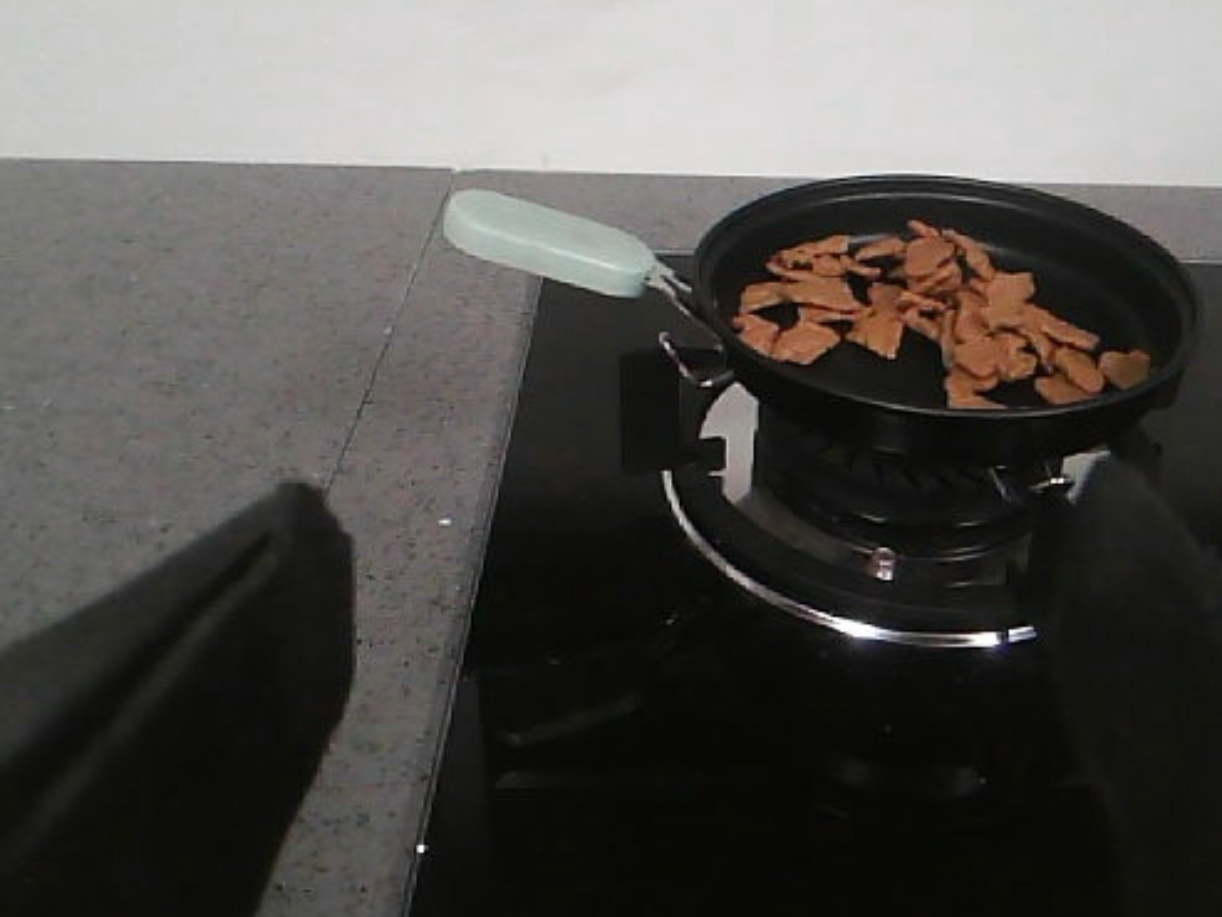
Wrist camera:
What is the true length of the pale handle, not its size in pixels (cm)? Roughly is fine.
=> Probably 6 centimetres.
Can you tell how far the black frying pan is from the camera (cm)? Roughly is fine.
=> It's 44 centimetres away.
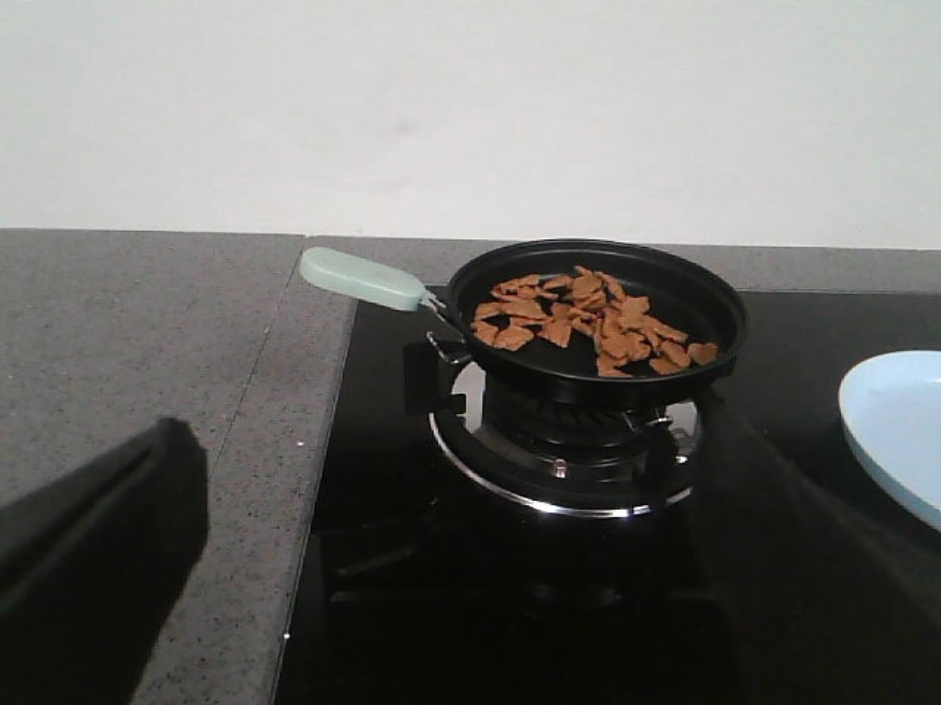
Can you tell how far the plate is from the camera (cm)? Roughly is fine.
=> It's 47 centimetres away.
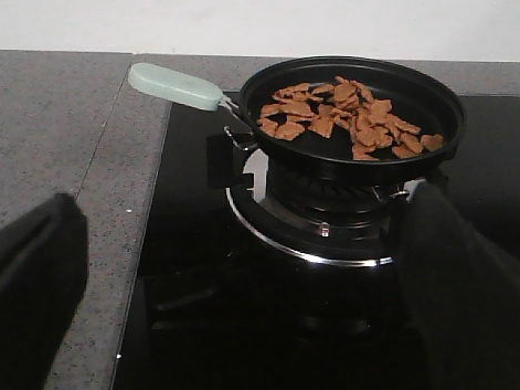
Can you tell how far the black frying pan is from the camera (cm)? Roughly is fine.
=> It's 44 centimetres away.
